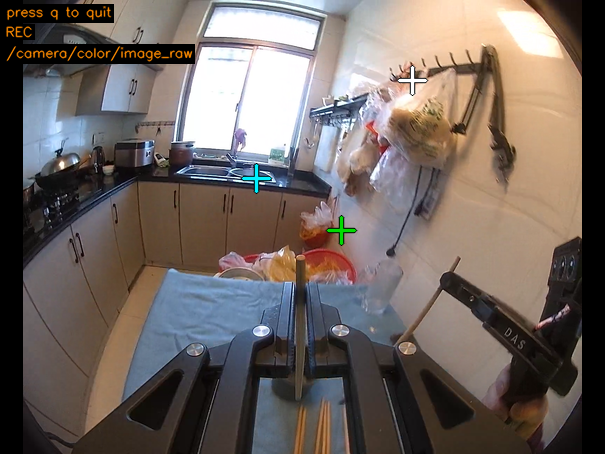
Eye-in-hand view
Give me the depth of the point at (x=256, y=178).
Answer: roughly 151 cm
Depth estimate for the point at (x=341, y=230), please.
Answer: roughly 131 cm
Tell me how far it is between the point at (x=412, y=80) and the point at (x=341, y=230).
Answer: roughly 94 cm
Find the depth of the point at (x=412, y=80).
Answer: roughly 64 cm
